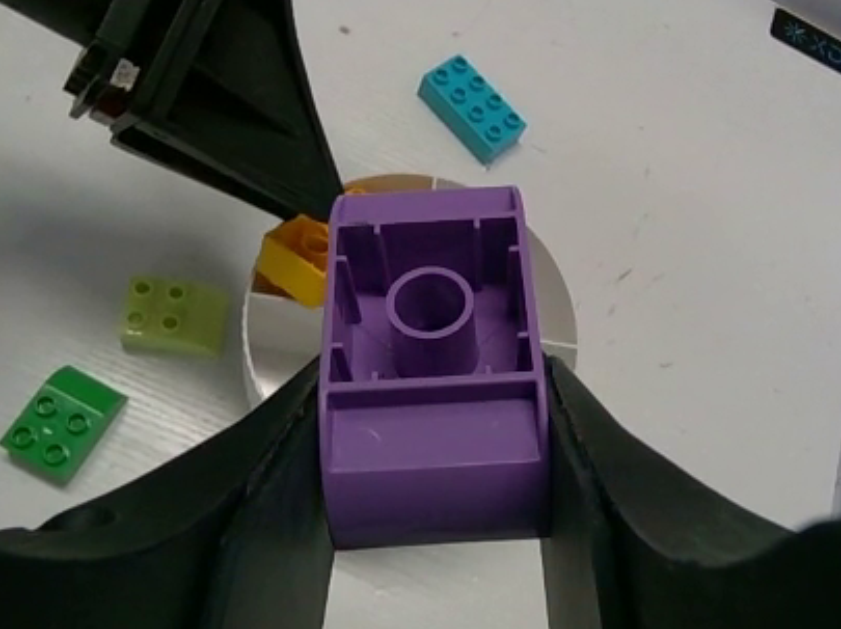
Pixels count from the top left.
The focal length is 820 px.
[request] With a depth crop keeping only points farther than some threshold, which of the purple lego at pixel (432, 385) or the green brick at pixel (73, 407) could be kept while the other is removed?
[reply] the green brick
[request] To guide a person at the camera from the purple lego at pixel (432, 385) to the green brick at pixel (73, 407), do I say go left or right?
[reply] left
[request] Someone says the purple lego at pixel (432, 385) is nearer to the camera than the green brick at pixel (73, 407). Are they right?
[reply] yes
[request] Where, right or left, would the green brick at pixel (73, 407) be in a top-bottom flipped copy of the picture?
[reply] left
